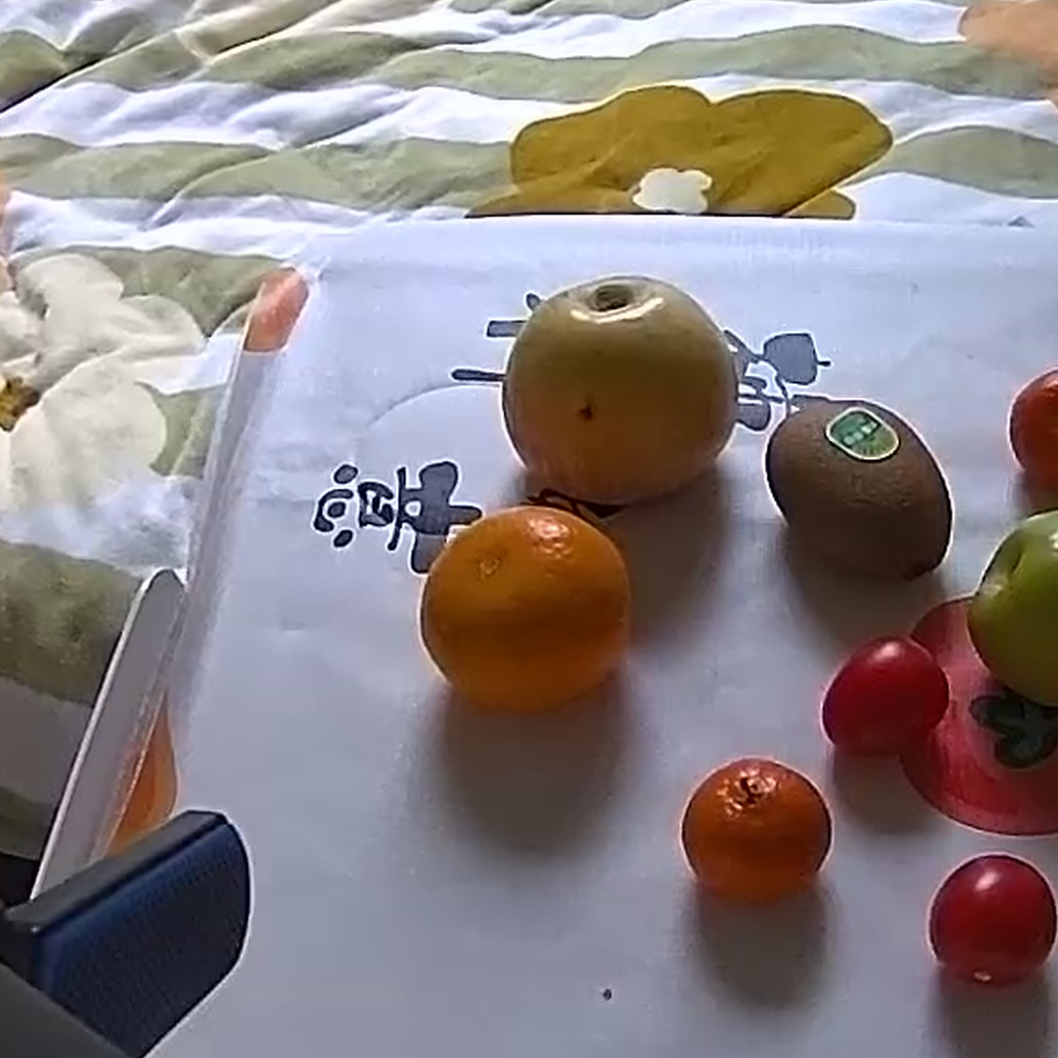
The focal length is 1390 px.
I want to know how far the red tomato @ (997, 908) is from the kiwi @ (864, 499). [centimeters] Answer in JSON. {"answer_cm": 13.2}
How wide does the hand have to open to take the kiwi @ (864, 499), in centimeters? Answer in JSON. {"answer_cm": 5.3}
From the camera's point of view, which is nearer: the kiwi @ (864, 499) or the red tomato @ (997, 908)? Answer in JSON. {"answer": "red tomato"}
